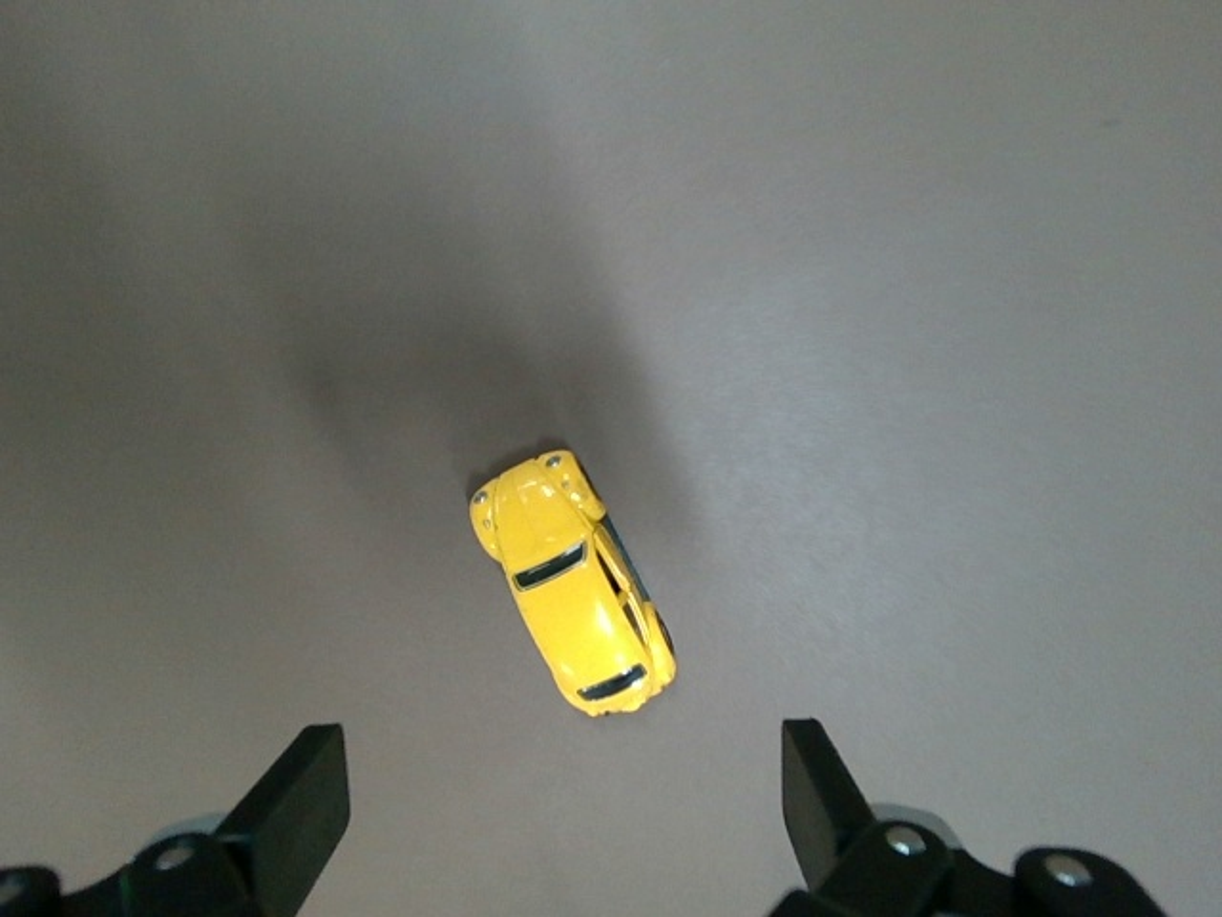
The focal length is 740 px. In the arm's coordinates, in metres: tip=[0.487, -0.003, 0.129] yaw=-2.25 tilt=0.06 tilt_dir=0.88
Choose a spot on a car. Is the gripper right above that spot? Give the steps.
Car: pixel (573, 583)
Where the gripper would land: (597, 599)
Gap right in the picture ≈ -0.009 m
Gap up in the picture ≈ 0.006 m
Picture right, in the arm's axes = (cos(yaw), sin(yaw)) = (cos(-2.25), sin(-2.25)) = (-0.628, -0.778)
Picture up, in the arm's axes = (-sin(yaw), cos(yaw)) = (0.778, -0.628)
Move = gap right * picture right + gap up * picture up = -0.009 * (-0.628, -0.778) + 0.006 * (0.778, -0.628) = (0.010, 0.003) m
Goal = tip + move = (0.487, -0.003) + (0.010, 0.003) = (0.497, 0.000) m
Length of the move = sqrt(0.010^2 + 0.003^2) = 0.010 m
Lined up (within 0.02 m)? 0.010 < 0.02, so yes
